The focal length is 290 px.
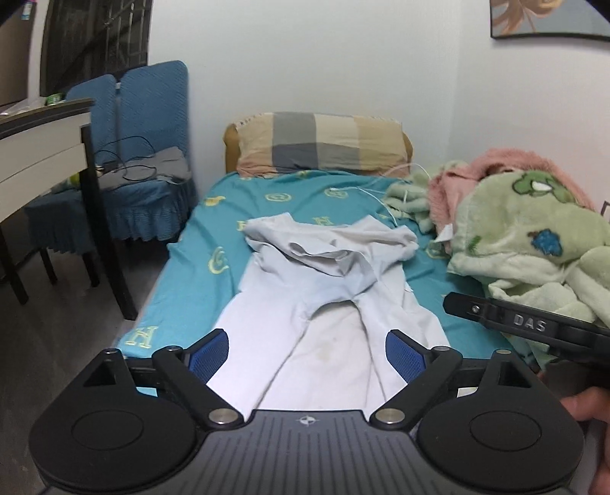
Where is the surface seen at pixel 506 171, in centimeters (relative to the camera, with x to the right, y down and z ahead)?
(46.4, -22.3, 51.9)

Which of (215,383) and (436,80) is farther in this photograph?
(436,80)

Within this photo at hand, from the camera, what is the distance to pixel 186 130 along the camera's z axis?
1153mm

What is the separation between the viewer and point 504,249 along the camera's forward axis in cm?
39.2

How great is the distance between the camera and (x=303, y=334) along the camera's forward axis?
0.374 meters

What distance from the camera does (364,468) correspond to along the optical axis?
0.044 m

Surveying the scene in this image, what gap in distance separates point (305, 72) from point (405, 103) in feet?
1.661

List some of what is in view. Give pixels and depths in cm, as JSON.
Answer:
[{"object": "teal patterned bedsheet", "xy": [190, 274], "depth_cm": 49.1}, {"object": "white cotton garment", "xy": [324, 305], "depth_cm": 42.5}]

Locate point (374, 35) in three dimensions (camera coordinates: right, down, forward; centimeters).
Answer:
(31.4, -108.4, 98.4)

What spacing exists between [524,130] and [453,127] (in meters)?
0.524

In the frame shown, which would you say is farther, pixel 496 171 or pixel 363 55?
pixel 363 55

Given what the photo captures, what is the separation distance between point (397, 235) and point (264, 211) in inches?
13.72

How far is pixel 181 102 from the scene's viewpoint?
107.9 centimetres

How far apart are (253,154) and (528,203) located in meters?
0.929

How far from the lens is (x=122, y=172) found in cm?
94.8

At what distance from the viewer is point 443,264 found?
60.4 cm

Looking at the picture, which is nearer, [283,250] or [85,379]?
[85,379]

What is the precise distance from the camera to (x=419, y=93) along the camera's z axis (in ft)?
3.748
